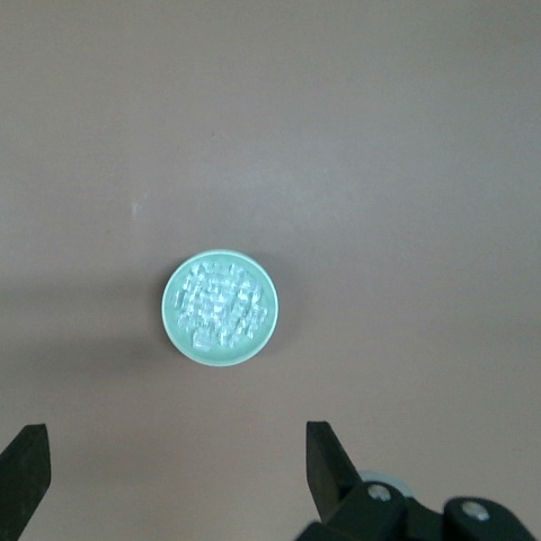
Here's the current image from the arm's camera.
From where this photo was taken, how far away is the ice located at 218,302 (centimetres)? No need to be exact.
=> 54 centimetres.
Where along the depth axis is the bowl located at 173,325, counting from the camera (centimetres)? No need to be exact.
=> 52 centimetres.
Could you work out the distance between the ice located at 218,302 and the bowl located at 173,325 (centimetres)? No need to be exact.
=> 6 centimetres.
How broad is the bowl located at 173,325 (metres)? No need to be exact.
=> 0.14 metres.
